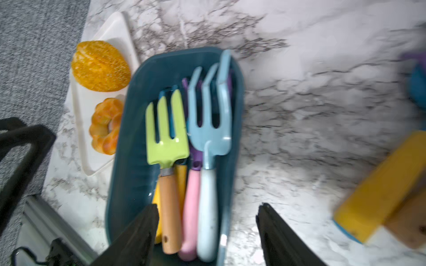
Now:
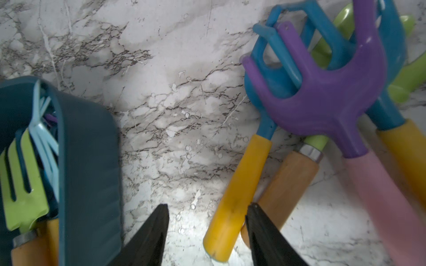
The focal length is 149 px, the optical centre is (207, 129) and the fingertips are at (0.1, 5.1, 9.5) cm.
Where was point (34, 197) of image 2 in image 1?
[177, 143]
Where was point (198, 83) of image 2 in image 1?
[339, 74]
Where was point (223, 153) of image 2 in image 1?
[361, 144]
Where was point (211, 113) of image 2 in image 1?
[351, 104]
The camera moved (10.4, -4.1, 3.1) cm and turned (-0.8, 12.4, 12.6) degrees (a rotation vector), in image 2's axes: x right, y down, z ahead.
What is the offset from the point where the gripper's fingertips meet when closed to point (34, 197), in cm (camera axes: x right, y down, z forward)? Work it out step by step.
Match in image 1: (177, 143)
Lens distortion: small
Without the rotation = (177, 143) rotated by (0.8, -12.4, -12.6) degrees = (146, 152)
Disparity in x = 146 - 34 = 112 px
Pixels from centre = 146 - 207 = -61 px
Depth = (focal length * move right - pixels from centre * move ahead) / disparity = (149 * 10.4 - (-61) * 3.1) / 112 = (1549.6 - (-189.1)) / 112 = 1738.7 / 112 = 15.5 cm
Right of the camera: about -18.0 cm
Down from the camera: about 6.7 cm
Offset = (right, down, depth) - fingertips = (-18.0, 6.7, 15.5) - (0.1, 5.1, 9.5) = (-18.1, 1.6, 6.0) cm
Would the fingertips close on that exact spot? no
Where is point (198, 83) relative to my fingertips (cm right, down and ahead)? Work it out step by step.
Match in image 1: (339, 74)
Lens distortion: small
Without the rotation = (339, 74) rotated by (0.8, -12.4, -12.6) degrees = (278, 59)
Disparity in x = 278 - 198 = 80 px
Pixels from centre = 278 - 207 = 71 px
Depth = (focal length * move right - pixels from centre * move ahead) / disparity = (149 * 10.4 - 71 * 3.1) / 80 = (1549.6 - 220.1) / 80 = 1329.5 / 80 = 16.6 cm
Right of the camera: about -1.0 cm
Down from the camera: about -4.8 cm
Offset = (right, down, depth) - fingertips = (-1.0, -4.8, 16.6) - (0.1, 5.1, 9.5) = (-1.1, -9.9, 7.1) cm
Would the fingertips close on that exact spot? no
